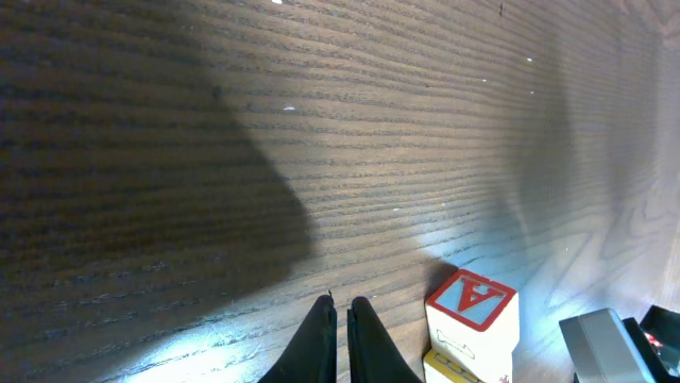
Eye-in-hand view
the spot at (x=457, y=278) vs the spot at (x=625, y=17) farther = spot at (x=625, y=17)
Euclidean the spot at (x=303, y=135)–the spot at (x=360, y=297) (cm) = 4.8
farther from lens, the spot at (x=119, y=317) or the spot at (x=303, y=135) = spot at (x=303, y=135)
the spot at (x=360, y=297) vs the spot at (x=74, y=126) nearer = spot at (x=74, y=126)
